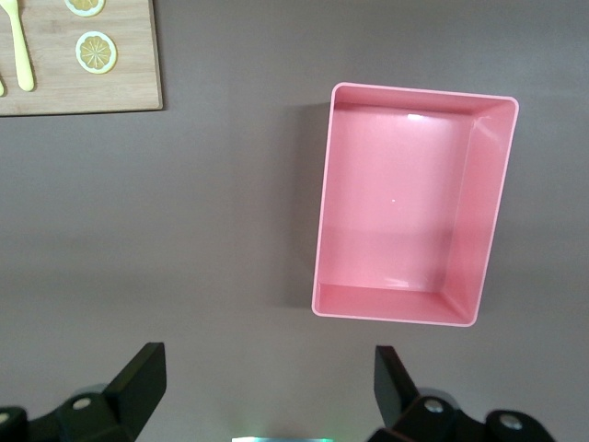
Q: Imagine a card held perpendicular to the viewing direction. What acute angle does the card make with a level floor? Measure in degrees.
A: 12°
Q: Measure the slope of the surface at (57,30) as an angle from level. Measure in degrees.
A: 0°
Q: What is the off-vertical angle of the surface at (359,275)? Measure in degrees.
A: 90°
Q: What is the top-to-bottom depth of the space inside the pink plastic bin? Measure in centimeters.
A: 9.7 centimetres
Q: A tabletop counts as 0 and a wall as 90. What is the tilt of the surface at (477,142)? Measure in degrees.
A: 86°
